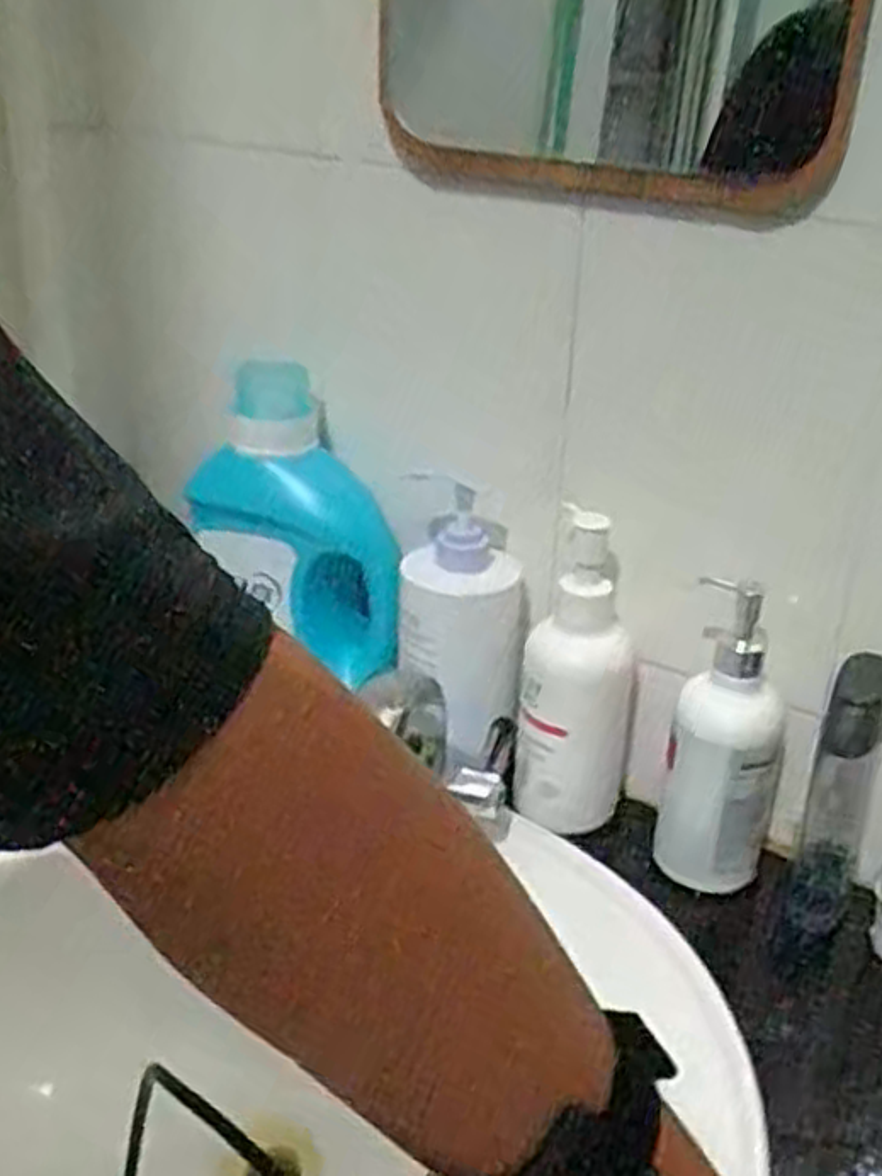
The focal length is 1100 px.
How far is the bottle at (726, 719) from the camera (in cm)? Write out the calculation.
Edges: (750, 582), (704, 894)
Actual size: about 19.4 cm
Apparent size = sqrt((750 - 704)^2 + (894 - 582)^2) = 315 px
Depth = focal length * actual size / apparent size = 1100 * 19.4 / 315 = 67.7 cm
